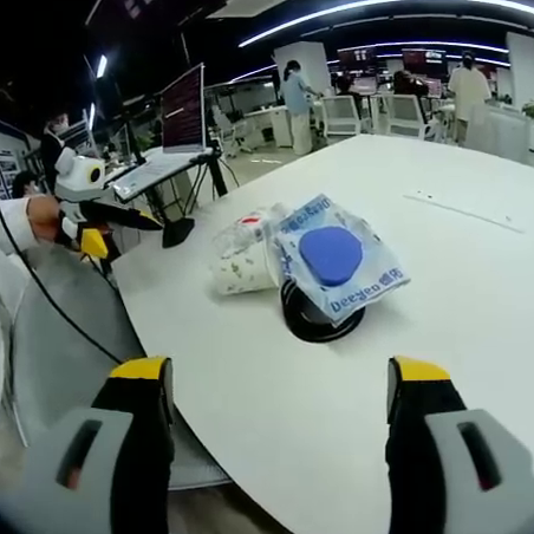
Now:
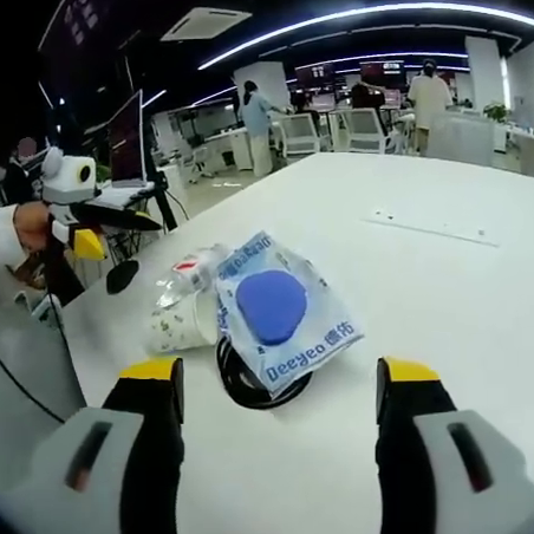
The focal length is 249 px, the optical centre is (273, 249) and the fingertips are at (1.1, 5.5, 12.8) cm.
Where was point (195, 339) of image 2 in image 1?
[263, 281]
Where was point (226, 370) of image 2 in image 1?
[288, 308]
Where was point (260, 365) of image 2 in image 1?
[324, 300]
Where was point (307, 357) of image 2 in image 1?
[365, 293]
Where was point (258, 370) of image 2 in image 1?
[322, 304]
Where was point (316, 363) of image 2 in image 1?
[373, 298]
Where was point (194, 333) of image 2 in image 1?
[263, 275]
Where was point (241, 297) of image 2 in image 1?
[303, 247]
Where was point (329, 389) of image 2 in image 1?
[378, 328]
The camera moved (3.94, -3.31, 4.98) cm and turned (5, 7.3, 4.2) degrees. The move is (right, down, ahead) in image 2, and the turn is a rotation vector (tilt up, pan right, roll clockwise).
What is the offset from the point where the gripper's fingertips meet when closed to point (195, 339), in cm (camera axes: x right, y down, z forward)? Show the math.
Match in image 1: (263, 281)
Lens distortion: too large to triangulate
Estimated depth ≈ 26.2 cm
Right of the camera ≈ -9.0 cm
Down from the camera ≈ 10.4 cm
From the fingertips = (right, down, depth) - fingertips = (-9.0, 10.4, 26.2) - (1.1, 5.5, 12.8) = (-10.1, 4.9, 13.4) cm
Between the fingers? no
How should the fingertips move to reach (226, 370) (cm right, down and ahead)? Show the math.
Match in image 1: (288, 308)
Lens distortion: too large to triangulate
Estimated depth ≈ 24.6 cm
Right of the camera ≈ -5.2 cm
Down from the camera ≈ 13.3 cm
From the fingertips = (right, down, depth) - fingertips = (-5.2, 13.3, 24.6) - (1.1, 5.5, 12.8) = (-6.3, 7.8, 11.8) cm
Between the fingers? no
